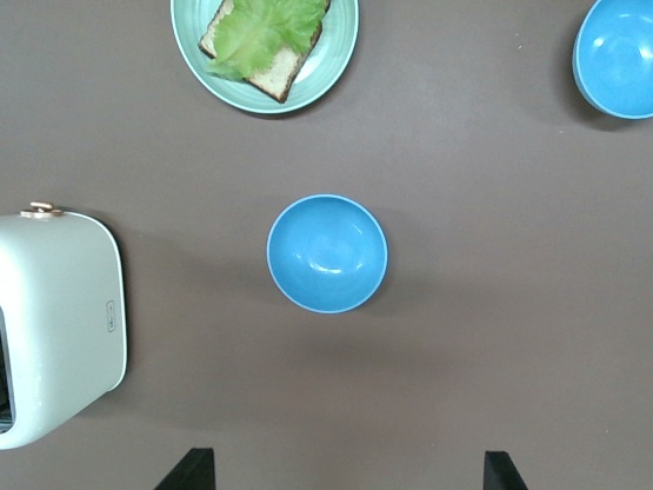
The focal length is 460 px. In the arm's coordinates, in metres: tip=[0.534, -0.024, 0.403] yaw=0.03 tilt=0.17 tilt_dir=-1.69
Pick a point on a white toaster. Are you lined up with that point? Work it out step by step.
White toaster: pixel (61, 270)
Spot straight below the gripper: (379, 258)
Gap right in the image ≈ -0.322 m
Gap up in the image ≈ 0.007 m, ignoring height (the point only appears below the landing spot because of the viewpoint)
Image right, in the arm's axes = (cos(yaw), sin(yaw)) = (cos(0.03), sin(0.03)) = (1.000, 0.030)
Image up, in the arm's axes = (-sin(yaw), cos(yaw)) = (-0.030, 1.000)
Move = gap right × image right + gap up × image up = -0.322 × (1.000, 0.030) + 0.007 × (-0.030, 1.000) = (-0.322, -0.003) m
Goal = tip + move = (0.534, -0.024) + (-0.322, -0.003) = (0.212, -0.027) m
Distance to move = √((-0.322)² + (-0.003)²) = 0.322 m
Lined up (within 0.02 m)? 0.322 ≥ 0.02, so no
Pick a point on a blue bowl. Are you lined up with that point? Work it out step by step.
Blue bowl: pixel (325, 244)
Spot straight below the gripper: (379, 258)
Gap right in the image ≈ -0.067 m
Gap up in the image ≈ 0.012 m
Image right, in the arm's axes = (cos(yaw), sin(yaw)) = (cos(0.03), sin(0.03)) = (1.000, 0.030)
Image up, in the arm's axes = (-sin(yaw), cos(yaw)) = (-0.030, 1.000)
Move = gap right × image right + gap up × image up = -0.067 × (1.000, 0.030) + 0.012 × (-0.030, 1.000) = (-0.067, 0.010) m
Goal = tip + move = (0.534, -0.024) + (-0.067, 0.010) = (0.467, -0.014) m
Distance to move = √((-0.067)² + 0.010²) = 0.068 m
Lined up (within 0.02 m)? 0.068 ≥ 0.02, so no
